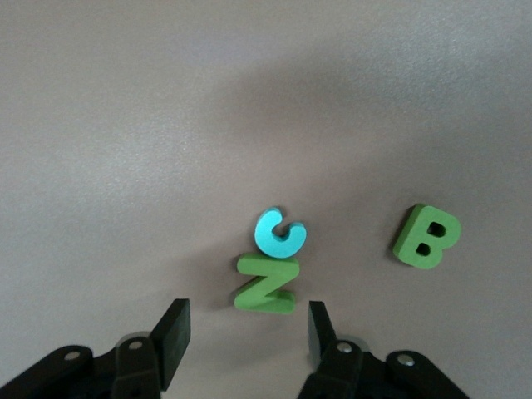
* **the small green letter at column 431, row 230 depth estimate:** 0.166 metres.
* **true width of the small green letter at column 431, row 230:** 0.024 metres.
